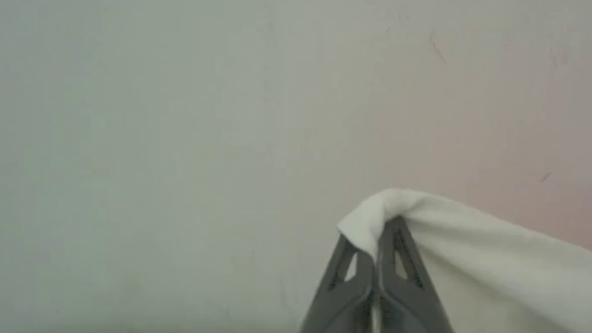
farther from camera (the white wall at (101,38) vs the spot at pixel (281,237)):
the spot at pixel (281,237)
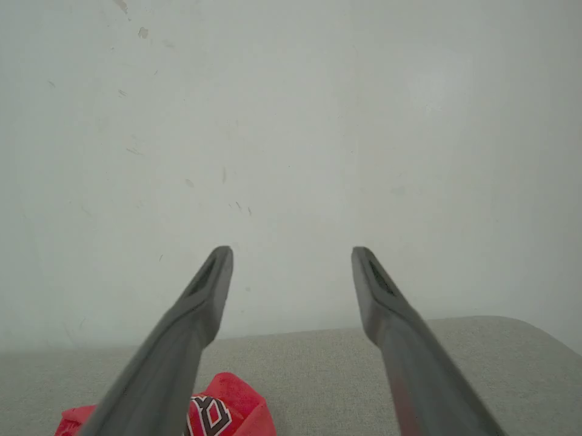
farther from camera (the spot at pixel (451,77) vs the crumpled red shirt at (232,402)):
the spot at pixel (451,77)
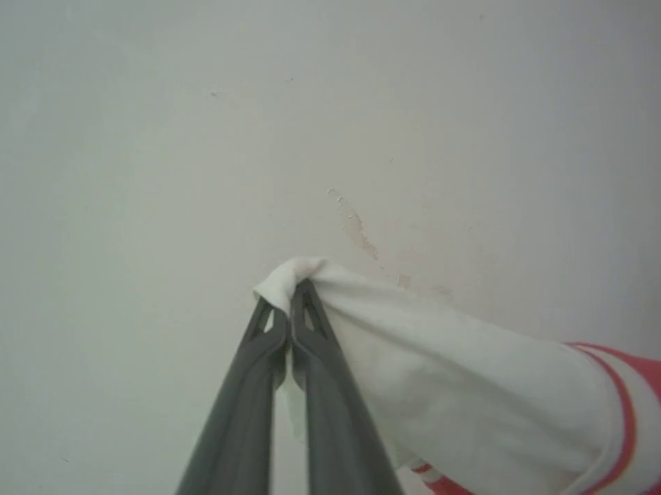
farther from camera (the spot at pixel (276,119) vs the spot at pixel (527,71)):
the spot at pixel (527,71)
